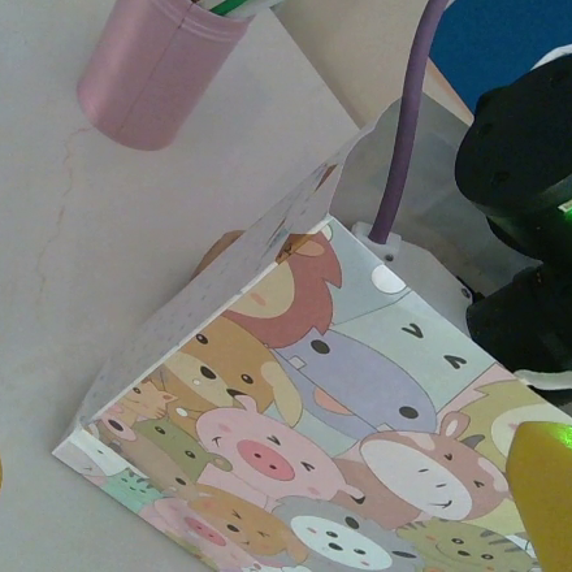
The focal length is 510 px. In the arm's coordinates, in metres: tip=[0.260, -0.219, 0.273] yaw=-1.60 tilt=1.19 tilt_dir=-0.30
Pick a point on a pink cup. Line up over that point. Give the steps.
Pink cup: pixel (163, 46)
Spot straight below the gripper: left of the image
Offset right in the image ≈ 0.010 m
Offset up in the image ≈ 0.346 m
Image right, in the arm's axes = (cos(yaw), sin(yaw)) = (cos(-1.60), sin(-1.60)) = (-0.029, -1.000)
Image up, in the arm's axes = (-sin(yaw), cos(yaw)) = (1.000, -0.029)
Move = offset right * image right + offset up * image up = 0.010 * (-0.029, -1.000) + 0.346 * (1.000, -0.029) = (0.346, -0.020) m
Goal = tip + move = (0.260, -0.219) + (0.346, -0.020) = (0.606, -0.239) m
Length of the move = sqrt(0.346^2 + (-0.020)^2) = 0.347 m
Lined up to begin with (within 0.02 m)? 0.347 >= 0.02, so no
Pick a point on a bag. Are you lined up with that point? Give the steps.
Bag: pixel (297, 419)
Spot straight below the gripper: left of the image
Offset right in the image ≈ 0.069 m
Offset up in the image ≈ 0.042 m
Image right, in the arm's axes = (cos(yaw), sin(yaw)) = (cos(-1.60), sin(-1.60)) = (-0.029, -1.000)
Image up, in the arm's axes = (-sin(yaw), cos(yaw)) = (1.000, -0.029)
Move = offset right * image right + offset up * image up = 0.069 * (-0.029, -1.000) + 0.042 * (1.000, -0.029) = (0.040, -0.070) m
Goal = tip + move = (0.260, -0.219) + (0.040, -0.070) = (0.300, -0.289) m
Length of the move = sqrt(0.040^2 + (-0.070)^2) = 0.081 m
Lined up (within 0.02 m)? 0.081 >= 0.02, so no
